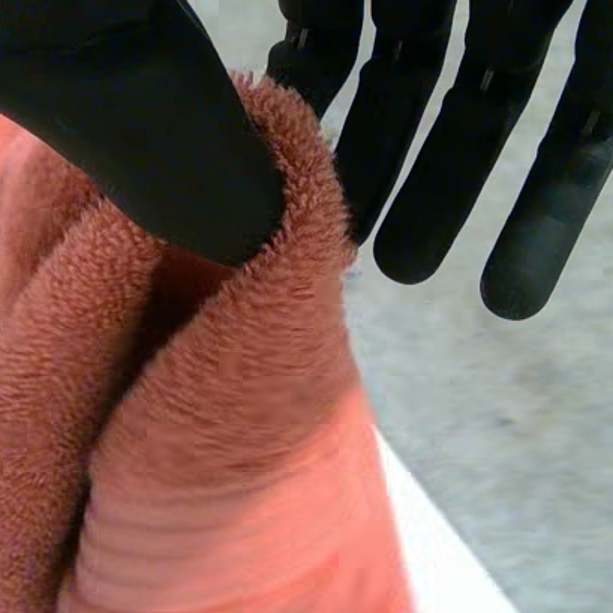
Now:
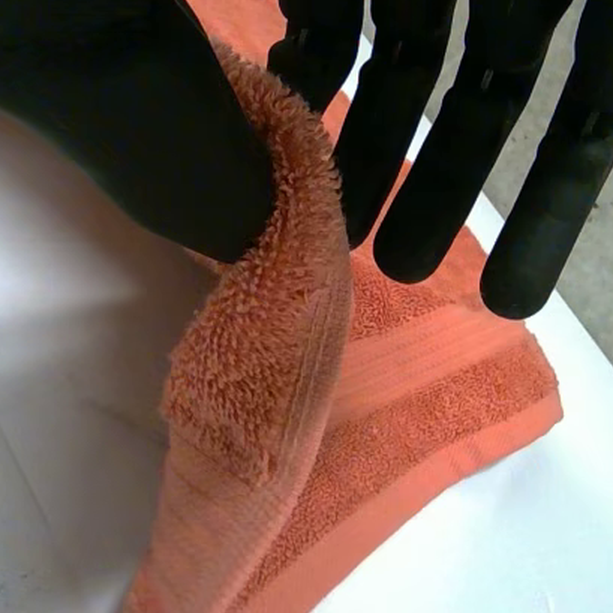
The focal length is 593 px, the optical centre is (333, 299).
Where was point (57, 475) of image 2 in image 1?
out of view
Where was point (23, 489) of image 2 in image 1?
out of view
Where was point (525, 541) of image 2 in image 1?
out of view
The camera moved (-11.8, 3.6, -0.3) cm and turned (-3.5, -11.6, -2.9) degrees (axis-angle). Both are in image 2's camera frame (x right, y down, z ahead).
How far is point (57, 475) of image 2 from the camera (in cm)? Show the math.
In image 1: out of view, so can't triangulate
Estimated depth ≈ 14.8 cm
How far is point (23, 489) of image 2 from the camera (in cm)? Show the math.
In image 1: out of view, so can't triangulate
Estimated depth ≈ 14.1 cm
